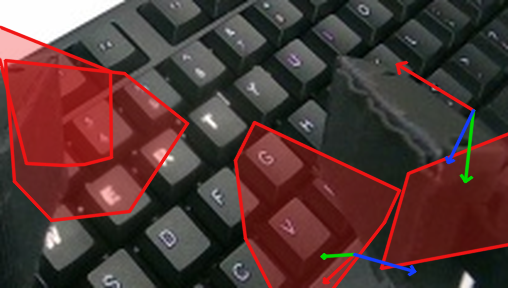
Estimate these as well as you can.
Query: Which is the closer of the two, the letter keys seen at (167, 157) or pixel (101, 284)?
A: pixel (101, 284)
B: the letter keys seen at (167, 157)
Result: A: pixel (101, 284)
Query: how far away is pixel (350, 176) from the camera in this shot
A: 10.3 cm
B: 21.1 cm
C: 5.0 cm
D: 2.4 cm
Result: A: 10.3 cm
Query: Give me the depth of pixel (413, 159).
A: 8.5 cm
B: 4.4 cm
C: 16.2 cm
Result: A: 8.5 cm
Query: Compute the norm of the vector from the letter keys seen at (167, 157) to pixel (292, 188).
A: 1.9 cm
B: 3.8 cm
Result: B: 3.8 cm
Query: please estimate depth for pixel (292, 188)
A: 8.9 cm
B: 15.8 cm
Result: B: 15.8 cm
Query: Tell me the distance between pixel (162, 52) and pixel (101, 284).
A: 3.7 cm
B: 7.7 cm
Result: B: 7.7 cm
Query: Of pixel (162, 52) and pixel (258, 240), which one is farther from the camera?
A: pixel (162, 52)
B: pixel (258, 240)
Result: A: pixel (162, 52)
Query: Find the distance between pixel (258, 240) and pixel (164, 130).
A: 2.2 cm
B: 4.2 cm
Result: B: 4.2 cm
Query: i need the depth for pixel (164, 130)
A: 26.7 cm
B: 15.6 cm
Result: B: 15.6 cm
